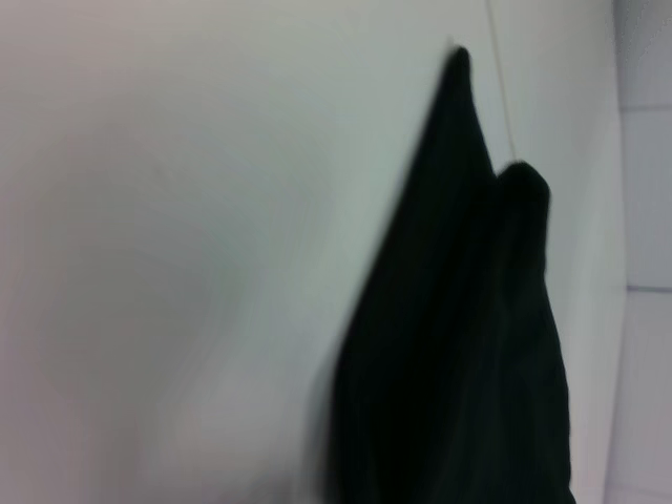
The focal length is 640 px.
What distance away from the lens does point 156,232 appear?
0.13 meters

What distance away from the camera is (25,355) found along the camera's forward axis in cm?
10.8

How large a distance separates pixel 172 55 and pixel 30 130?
0.130 feet

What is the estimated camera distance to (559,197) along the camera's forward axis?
551 mm

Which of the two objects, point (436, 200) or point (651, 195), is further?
point (651, 195)

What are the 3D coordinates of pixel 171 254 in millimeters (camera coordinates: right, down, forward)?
(-34, 0, 137)

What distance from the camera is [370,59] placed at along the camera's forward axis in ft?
0.72

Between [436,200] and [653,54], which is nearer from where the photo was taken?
[436,200]

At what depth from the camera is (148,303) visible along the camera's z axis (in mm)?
132

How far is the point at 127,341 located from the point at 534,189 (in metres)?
0.24

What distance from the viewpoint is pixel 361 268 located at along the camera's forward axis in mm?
220

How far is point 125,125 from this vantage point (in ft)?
0.41

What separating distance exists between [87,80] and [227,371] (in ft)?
0.24

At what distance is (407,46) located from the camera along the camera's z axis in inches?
9.84

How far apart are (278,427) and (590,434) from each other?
73.4 cm

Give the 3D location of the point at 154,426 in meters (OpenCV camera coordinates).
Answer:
(-0.036, 0.036, 0.134)

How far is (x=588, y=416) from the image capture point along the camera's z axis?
2.544 feet

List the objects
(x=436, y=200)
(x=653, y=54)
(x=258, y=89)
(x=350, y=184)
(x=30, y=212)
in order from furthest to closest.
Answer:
(x=653, y=54), (x=436, y=200), (x=350, y=184), (x=258, y=89), (x=30, y=212)

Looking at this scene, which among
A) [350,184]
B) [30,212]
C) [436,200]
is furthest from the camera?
[436,200]

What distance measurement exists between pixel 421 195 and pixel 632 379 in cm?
97.9

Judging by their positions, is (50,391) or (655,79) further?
(655,79)

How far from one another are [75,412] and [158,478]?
28 mm

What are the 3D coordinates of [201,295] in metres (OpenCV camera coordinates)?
(-0.029, 0.009, 0.146)
